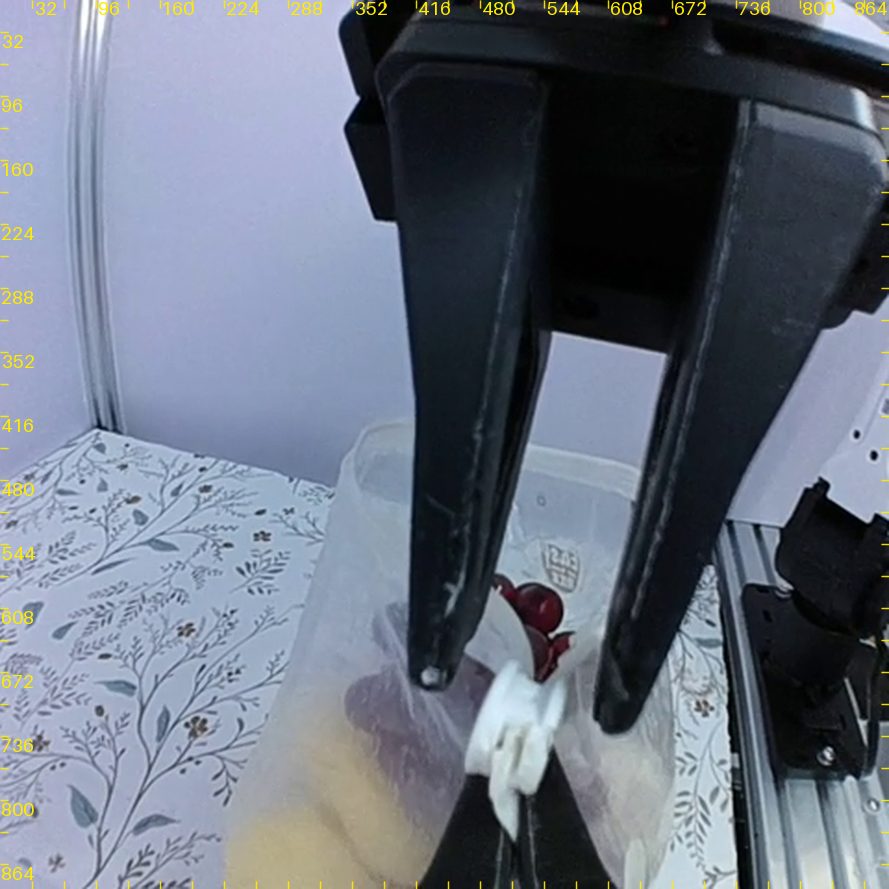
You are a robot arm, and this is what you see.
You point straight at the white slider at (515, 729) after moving 0.0 cm right and 1.4 cm up.
